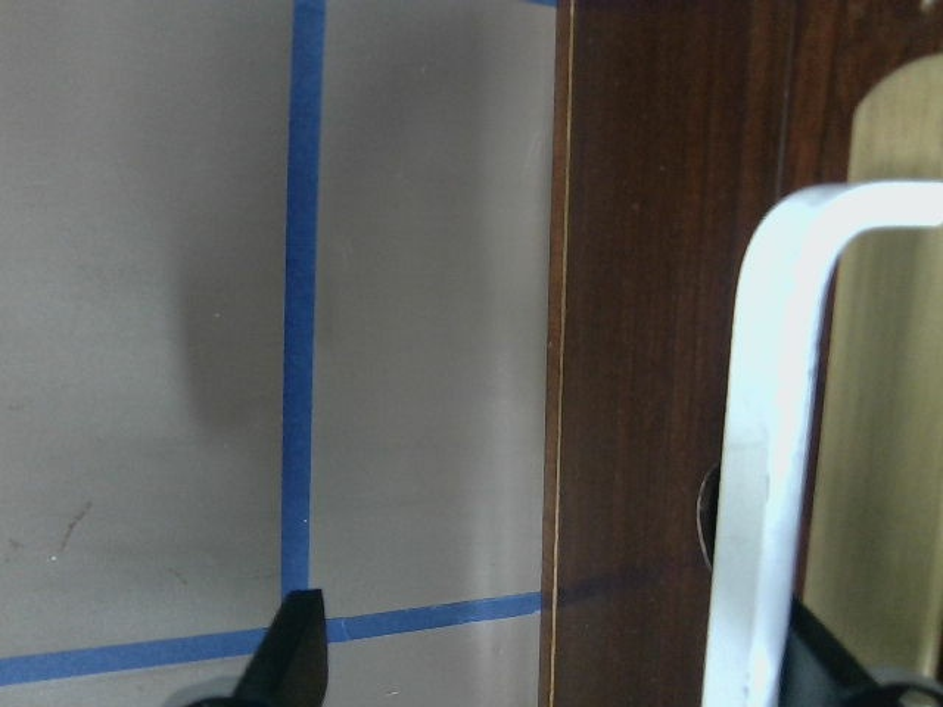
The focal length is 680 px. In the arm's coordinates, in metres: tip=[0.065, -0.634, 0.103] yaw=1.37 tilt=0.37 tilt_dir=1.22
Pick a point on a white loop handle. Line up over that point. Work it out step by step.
White loop handle: at (765, 441)
Where the gripper would land: (410, 466)
Gap right in the image ~ 0.031 m
Gap up in the image ~ 0.045 m
Image right, in the arm's axes = (cos(yaw), sin(yaw)) = (cos(1.37), sin(1.37)) = (0.199, 0.980)
Image up, in the arm's axes = (-sin(yaw), cos(yaw)) = (-0.980, 0.199)
Move = gap right * image right + gap up * image up = 0.031 * (0.199, 0.980) + 0.045 * (-0.980, 0.199) = (-0.038, 0.039) m
Target = tip + move = (0.065, -0.634) + (-0.038, 0.039) = (0.027, -0.595) m
Distance to move = sqrt((-0.038)**2 + 0.039**2) = 0.054 m
Lined up before the move (within 0.02 m)? 0.054 >= 0.02, so no
